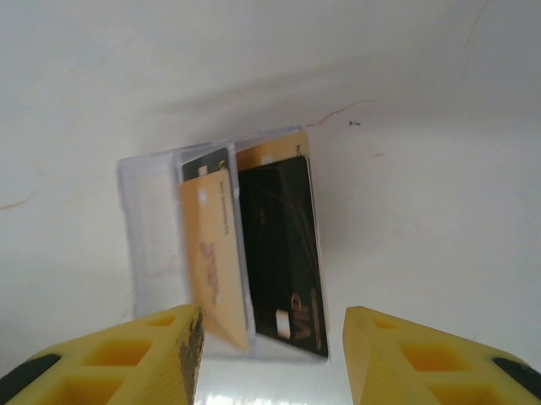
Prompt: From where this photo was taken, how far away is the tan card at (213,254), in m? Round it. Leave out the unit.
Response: 0.17

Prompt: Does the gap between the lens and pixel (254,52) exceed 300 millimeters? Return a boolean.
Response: false

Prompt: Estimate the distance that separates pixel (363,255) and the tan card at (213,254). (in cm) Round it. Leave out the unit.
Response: 9

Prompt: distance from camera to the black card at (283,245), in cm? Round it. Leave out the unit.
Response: 15

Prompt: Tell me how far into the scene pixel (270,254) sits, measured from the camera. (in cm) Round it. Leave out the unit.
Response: 15

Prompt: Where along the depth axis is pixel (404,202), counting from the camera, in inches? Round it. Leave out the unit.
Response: 8

